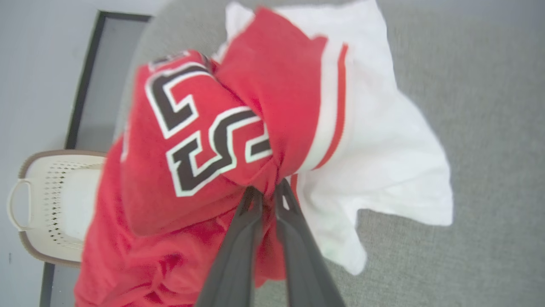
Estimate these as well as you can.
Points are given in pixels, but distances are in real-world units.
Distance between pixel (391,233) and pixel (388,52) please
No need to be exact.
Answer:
15 cm
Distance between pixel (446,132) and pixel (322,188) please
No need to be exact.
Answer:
11 cm
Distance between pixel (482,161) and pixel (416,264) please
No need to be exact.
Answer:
9 cm
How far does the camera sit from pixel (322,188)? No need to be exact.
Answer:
15 cm
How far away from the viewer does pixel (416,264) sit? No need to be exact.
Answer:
15 cm
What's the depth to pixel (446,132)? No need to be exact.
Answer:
16 cm
